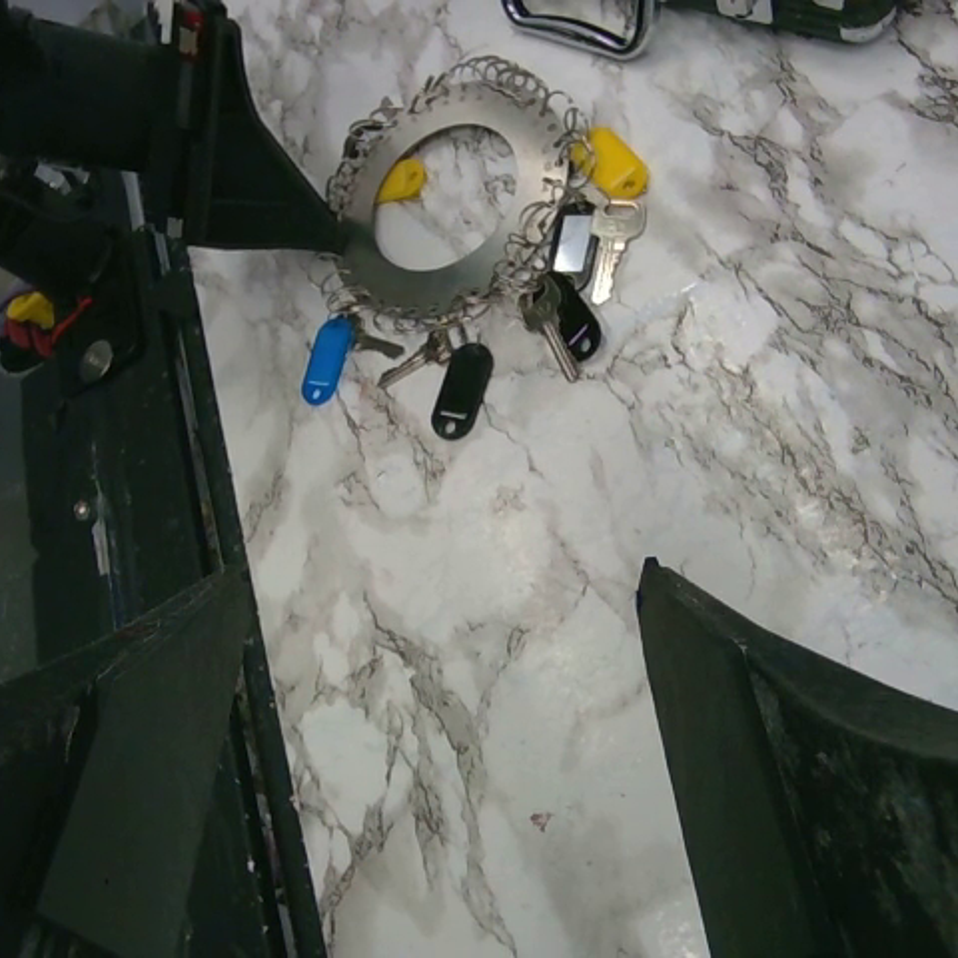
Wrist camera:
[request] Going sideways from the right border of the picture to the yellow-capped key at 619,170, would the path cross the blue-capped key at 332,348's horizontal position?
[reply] No
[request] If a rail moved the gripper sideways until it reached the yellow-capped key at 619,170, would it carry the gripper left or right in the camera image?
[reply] Right
